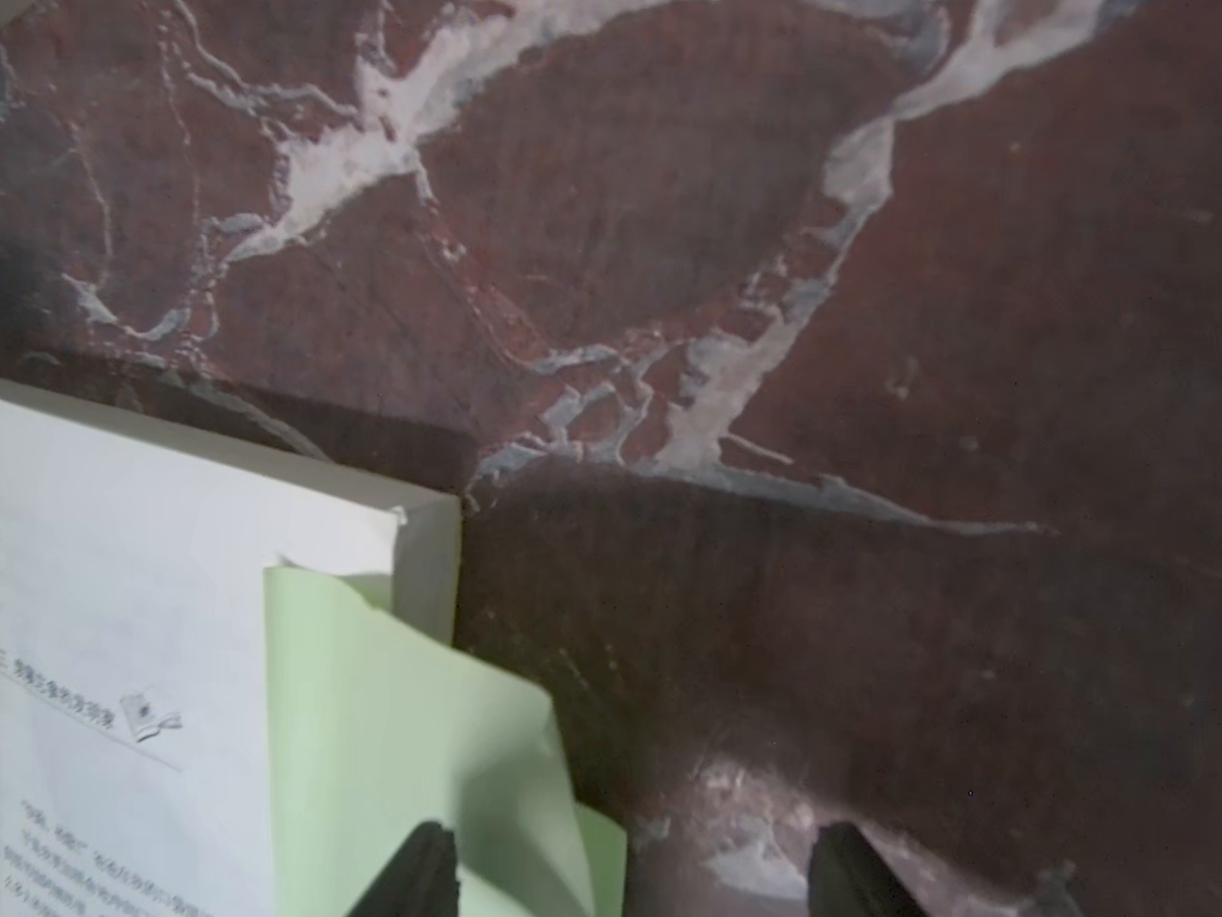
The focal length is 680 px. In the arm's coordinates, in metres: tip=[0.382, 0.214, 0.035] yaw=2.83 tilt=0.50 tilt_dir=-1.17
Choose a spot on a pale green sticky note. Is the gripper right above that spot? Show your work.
Pale green sticky note: at (416, 734)
Where the gripper would land: (681, 774)
Error right in the image ≈ -0.038 m
Error up in the image ≈ 0.010 m
Image right, in the arm's axes = (cos(yaw), sin(yaw)) = (cos(2.83), sin(2.83)) = (-0.952, 0.307)
Image up, in the arm's axes = (-sin(yaw), cos(yaw)) = (-0.307, -0.952)
Move = error right × image right + error up × image up = -0.038 × (-0.952, 0.307) + 0.010 × (-0.307, -0.952) = (0.033, -0.021) m
New position = tip + move = (0.382, 0.214) + (0.033, -0.021) = (0.415, 0.193) m
Length of the move = √(0.033² + (-0.021)²) = 0.039 m
Lined up (within 0.02 m)? 0.039 ≥ 0.02, so no
